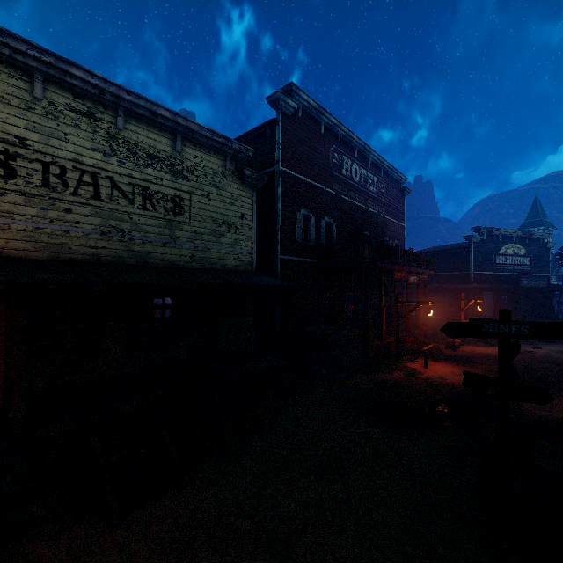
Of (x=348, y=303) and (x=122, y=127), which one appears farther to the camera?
(x=348, y=303)

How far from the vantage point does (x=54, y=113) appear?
6.68m

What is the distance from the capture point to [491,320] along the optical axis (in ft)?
15.3

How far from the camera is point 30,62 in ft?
20.3

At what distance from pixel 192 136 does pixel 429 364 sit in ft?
46.1

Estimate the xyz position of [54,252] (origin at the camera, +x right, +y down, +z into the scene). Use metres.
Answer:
(-5.39, -0.68, 6.67)

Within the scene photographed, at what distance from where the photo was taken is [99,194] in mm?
7371

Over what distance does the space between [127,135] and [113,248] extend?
3186mm

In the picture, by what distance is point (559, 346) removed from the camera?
1839cm

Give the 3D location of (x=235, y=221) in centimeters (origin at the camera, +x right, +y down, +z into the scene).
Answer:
(-175, -228, 1064)

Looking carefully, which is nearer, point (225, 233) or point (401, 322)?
point (225, 233)

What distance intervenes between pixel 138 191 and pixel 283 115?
26.4 feet

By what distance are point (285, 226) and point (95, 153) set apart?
24.8 ft

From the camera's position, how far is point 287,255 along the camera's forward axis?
13.0 m

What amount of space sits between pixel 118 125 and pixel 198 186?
268 cm

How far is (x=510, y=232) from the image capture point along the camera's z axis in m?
25.0

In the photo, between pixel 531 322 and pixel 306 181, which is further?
pixel 306 181

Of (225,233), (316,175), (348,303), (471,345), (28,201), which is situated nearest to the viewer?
(28,201)

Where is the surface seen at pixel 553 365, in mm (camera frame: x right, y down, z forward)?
(13344, 4118, 13797)

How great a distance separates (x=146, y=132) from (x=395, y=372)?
12.8 metres

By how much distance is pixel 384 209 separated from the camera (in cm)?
2122

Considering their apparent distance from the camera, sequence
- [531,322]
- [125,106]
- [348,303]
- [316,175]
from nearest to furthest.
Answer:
[531,322]
[125,106]
[316,175]
[348,303]

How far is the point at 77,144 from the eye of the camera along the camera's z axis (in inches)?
276
